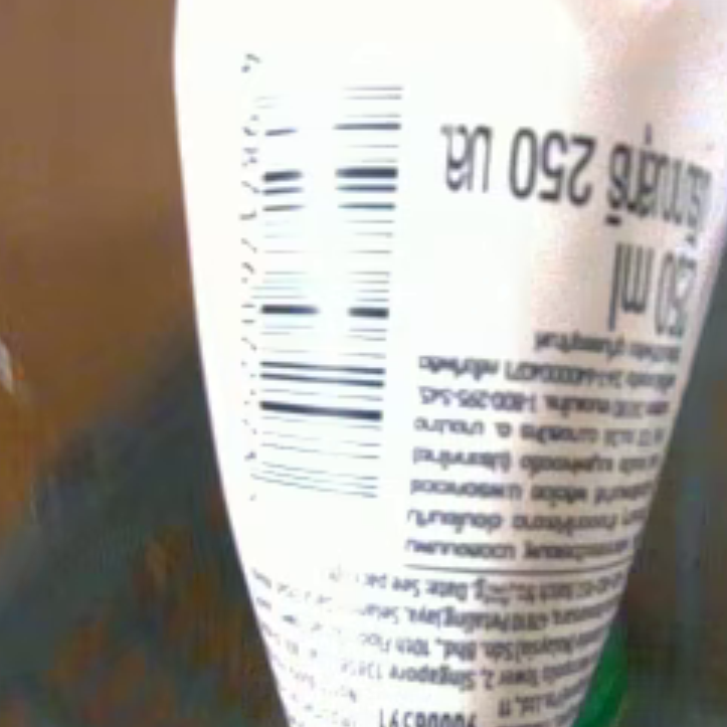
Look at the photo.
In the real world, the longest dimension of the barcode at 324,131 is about 27 mm.
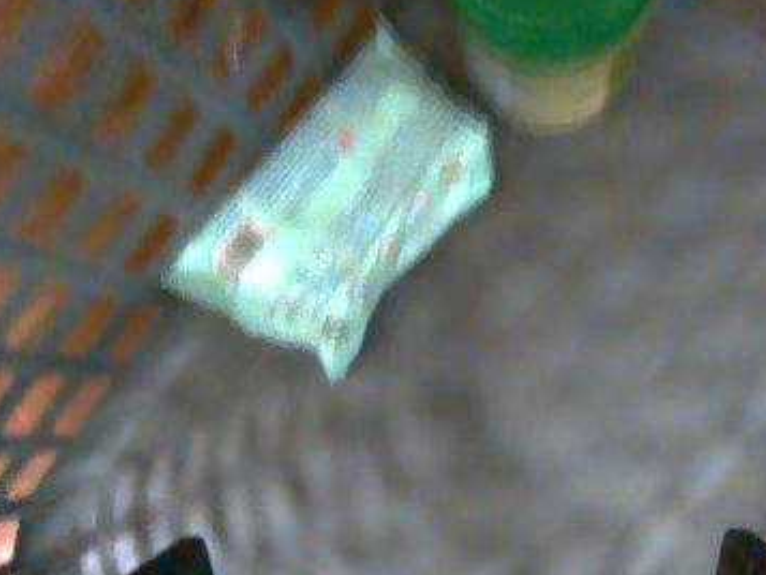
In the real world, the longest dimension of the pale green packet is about 115 mm.
